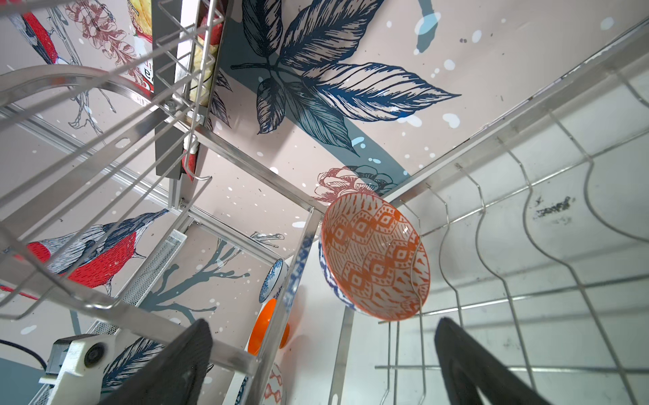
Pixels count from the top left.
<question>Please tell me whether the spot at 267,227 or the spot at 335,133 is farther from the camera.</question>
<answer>The spot at 267,227</answer>
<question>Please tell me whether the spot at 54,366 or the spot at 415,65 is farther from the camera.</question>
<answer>The spot at 415,65</answer>
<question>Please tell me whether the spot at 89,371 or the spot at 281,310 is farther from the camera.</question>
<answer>The spot at 89,371</answer>
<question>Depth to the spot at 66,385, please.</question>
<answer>About 0.226 m</answer>
